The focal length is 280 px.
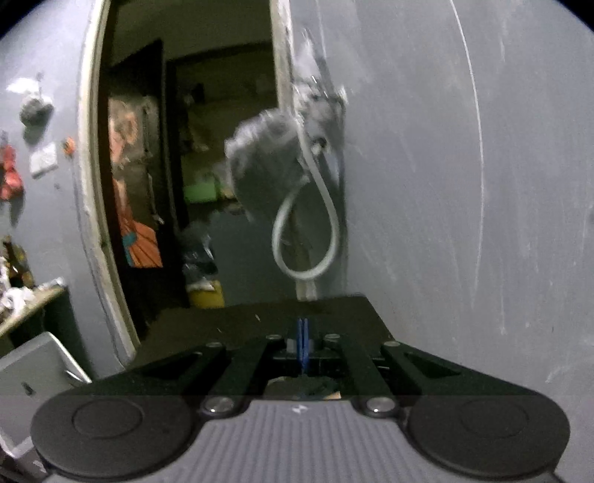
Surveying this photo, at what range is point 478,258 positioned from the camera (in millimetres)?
207

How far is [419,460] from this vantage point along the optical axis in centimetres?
3.9

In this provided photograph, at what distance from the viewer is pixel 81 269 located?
0.806 m

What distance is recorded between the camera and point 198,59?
1.640m

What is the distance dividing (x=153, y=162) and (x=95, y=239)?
33.51 inches

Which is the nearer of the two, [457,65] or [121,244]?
[457,65]

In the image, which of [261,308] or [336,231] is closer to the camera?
[261,308]

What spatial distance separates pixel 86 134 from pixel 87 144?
0.042 m

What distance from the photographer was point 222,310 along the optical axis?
0.600 metres

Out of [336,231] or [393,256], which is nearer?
[393,256]

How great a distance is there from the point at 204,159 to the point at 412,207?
75.71 inches

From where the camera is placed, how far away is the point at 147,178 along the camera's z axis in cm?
146.8

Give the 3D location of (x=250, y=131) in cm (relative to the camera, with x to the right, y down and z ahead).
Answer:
(-11.4, -29.2, 57.3)

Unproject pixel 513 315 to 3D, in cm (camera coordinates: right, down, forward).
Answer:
(16.4, 4.3, 16.2)

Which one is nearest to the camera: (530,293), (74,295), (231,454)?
(231,454)

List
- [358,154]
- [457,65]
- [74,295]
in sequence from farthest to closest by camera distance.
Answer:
[74,295] > [358,154] > [457,65]

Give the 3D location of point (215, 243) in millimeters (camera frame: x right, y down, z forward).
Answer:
(-391, -74, 1219)

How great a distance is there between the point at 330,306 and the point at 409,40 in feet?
1.662

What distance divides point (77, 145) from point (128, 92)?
98.8 cm

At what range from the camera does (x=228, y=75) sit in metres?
1.715

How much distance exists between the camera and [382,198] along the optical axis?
1.451 feet

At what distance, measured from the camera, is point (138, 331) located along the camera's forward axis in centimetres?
99.3

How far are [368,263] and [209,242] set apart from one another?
4.802 ft
